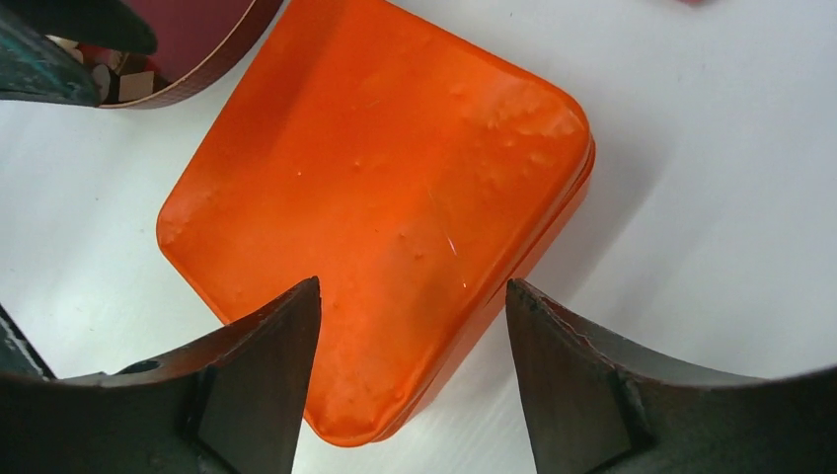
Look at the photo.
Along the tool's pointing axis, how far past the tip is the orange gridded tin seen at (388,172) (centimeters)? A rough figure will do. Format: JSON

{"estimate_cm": 7}

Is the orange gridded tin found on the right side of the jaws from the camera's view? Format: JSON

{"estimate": false}

